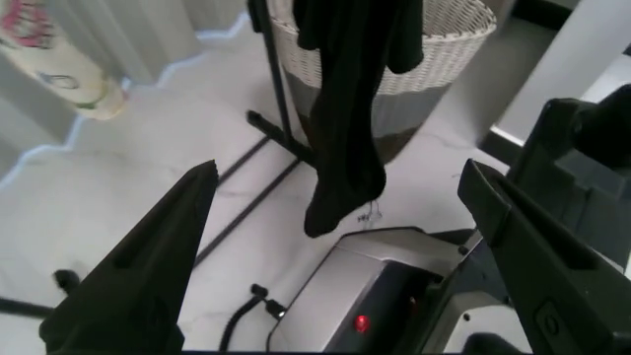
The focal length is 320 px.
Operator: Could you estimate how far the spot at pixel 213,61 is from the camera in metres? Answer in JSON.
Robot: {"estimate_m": 1.226}
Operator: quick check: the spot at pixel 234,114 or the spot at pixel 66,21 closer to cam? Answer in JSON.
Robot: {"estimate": "spot at pixel 66,21"}
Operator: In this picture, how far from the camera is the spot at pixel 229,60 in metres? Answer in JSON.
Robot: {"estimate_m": 1.241}
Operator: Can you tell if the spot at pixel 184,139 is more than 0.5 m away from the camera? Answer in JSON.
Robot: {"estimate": true}
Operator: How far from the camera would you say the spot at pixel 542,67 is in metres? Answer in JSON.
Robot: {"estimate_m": 0.747}
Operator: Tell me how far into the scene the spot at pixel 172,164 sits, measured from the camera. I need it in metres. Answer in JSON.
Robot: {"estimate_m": 1.035}
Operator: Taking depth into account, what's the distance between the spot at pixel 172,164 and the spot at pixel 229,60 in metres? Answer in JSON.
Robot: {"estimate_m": 0.482}
